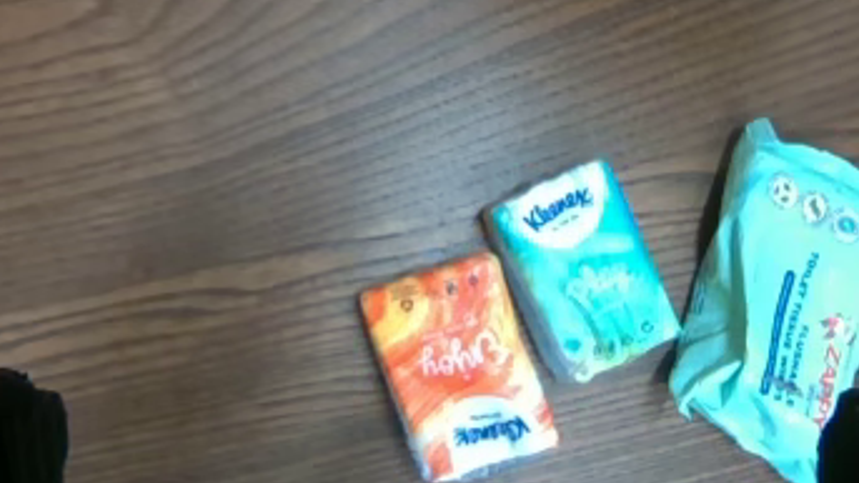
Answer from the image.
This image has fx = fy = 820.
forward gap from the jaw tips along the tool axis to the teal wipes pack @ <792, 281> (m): 0.19
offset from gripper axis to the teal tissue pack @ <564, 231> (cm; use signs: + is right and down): [+5, +9]
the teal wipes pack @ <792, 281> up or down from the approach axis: down
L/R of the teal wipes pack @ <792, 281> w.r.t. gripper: right
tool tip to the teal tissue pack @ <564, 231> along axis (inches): 7
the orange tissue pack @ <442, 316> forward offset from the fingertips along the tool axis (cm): 16
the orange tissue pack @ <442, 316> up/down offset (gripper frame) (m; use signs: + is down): +0.12
